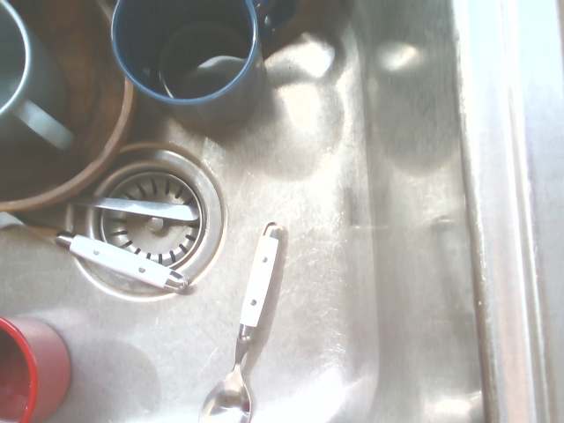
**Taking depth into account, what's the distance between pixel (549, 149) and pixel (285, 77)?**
25.2 centimetres

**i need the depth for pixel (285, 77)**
42.5 centimetres

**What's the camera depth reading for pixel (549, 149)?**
20.9 centimetres

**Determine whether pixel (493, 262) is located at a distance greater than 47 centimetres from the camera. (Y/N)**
N

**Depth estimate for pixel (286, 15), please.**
39.9 centimetres

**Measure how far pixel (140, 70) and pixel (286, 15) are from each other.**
11.5 centimetres

